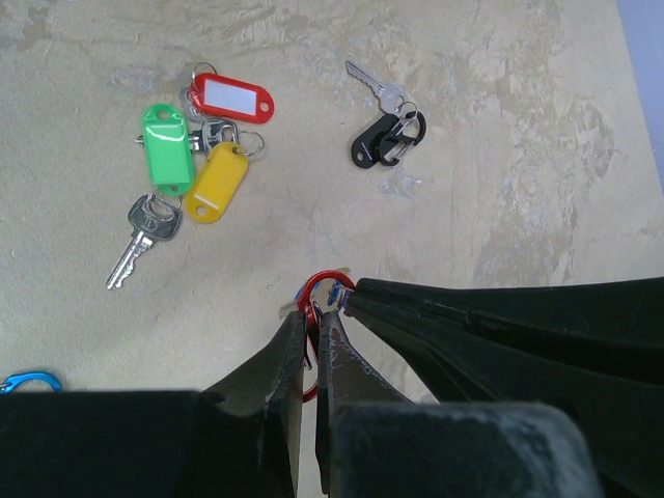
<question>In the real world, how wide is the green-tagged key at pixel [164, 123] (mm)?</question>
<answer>In reality, the green-tagged key at pixel [164, 123] is 21 mm wide.</answer>
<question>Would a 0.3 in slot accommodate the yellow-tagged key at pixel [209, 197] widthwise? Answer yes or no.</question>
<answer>no</answer>
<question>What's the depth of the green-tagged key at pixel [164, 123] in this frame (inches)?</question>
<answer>The distance between the lens and the green-tagged key at pixel [164, 123] is 8.4 in.</answer>
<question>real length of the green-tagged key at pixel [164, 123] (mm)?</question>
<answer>The longest visible dimension of the green-tagged key at pixel [164, 123] is 49 mm.</answer>
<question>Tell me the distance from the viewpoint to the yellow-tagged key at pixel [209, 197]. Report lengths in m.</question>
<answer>The yellow-tagged key at pixel [209, 197] is at a depth of 0.223 m.</answer>
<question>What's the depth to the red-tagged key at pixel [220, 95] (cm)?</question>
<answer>The red-tagged key at pixel [220, 95] appears at a camera distance of 22.6 cm.</answer>
